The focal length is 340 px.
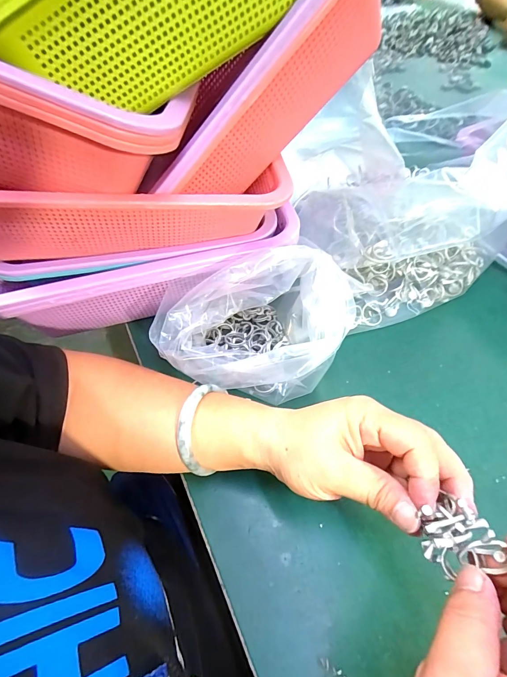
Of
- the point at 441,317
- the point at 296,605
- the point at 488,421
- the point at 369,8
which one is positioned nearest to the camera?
the point at 296,605

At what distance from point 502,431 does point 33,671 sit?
35.0cm

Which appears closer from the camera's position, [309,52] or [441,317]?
[309,52]

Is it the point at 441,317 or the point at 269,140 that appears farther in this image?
the point at 441,317

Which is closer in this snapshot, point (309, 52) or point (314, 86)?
point (309, 52)

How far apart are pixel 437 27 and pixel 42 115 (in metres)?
1.161

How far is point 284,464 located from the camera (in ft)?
0.686

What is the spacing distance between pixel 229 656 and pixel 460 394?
0.321 meters

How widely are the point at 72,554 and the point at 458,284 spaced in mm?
425

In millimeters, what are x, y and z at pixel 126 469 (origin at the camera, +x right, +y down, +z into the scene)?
(-101, 104, 264)

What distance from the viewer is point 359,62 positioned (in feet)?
0.914

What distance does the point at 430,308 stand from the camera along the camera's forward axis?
1.244 feet

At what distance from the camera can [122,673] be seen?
14.3cm

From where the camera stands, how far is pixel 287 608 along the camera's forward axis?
220 mm

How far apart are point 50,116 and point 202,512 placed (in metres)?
0.274

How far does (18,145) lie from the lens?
214 millimetres

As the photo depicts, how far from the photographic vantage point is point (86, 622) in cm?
14.4

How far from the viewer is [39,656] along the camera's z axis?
126 mm

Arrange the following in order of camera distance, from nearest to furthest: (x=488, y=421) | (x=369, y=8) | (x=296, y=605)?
(x=296, y=605) < (x=369, y=8) < (x=488, y=421)

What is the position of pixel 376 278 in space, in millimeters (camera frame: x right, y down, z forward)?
(137, -66, 382)

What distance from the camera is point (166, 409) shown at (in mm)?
246

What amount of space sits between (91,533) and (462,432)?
0.297 m

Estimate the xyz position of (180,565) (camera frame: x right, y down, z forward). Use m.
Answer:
(-0.064, 0.197, 0.286)
